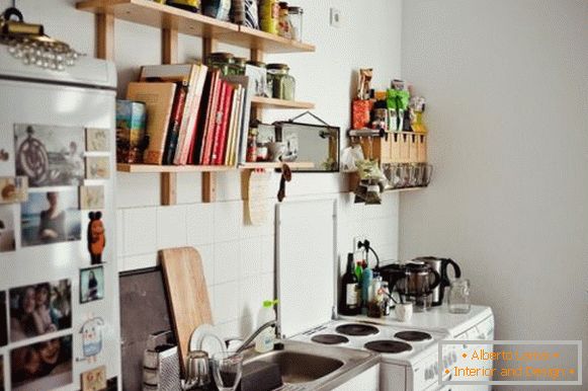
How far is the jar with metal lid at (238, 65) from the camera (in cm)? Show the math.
Edges: (229, 66), (246, 65)
Actual span ~ 6.3 cm
Apparent span = sqrt((246 - 229)**2 + (66 - 65)**2) = 17 px
Focal length ~ 680 px
Depth = focal length * actual span / apparent span = 680 * 6.3 / 17 = 252.0 cm
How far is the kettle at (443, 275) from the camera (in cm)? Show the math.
Edges: (420, 256), (440, 304)
Actual span ~ 29.5 cm
Apparent span = sqrt((440 - 420)**2 + (304 - 256)**2) = 52 px
Depth = focal length * actual span / apparent span = 680 * 29.5 / 52 = 385.8 cm
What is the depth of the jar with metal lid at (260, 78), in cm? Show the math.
Edges: (251, 60), (263, 97)
Actual span ~ 15.2 cm
Apparent span = sqrt((263 - 251)**2 + (97 - 60)**2) = 39 px
Depth = focal length * actual span / apparent span = 680 * 15.2 / 39 = 265.0 cm
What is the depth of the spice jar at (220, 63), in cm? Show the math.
Edges: (206, 60), (233, 60)
Actual span ~ 10.1 cm
Apparent span = 233 - 206 = 27 px
Depth = focal length * actual span / apparent span = 680 * 10.1 / 27 = 254.4 cm
